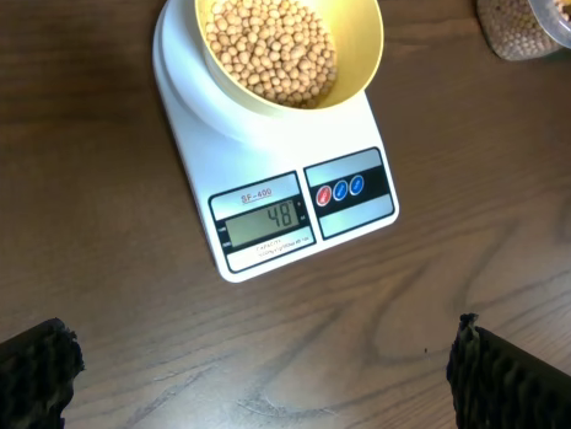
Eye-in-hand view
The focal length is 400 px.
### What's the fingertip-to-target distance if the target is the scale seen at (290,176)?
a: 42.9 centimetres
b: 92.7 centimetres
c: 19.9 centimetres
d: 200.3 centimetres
c

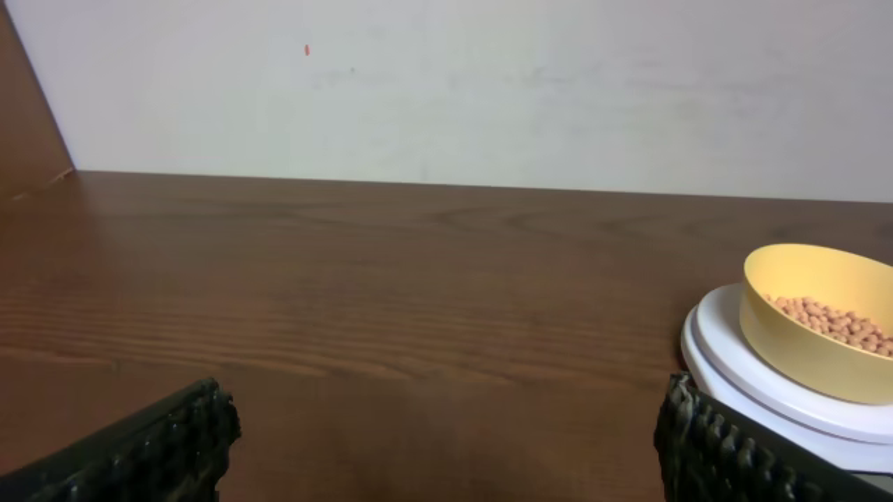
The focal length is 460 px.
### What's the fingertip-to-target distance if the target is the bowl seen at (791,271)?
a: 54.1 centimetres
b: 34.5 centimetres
b

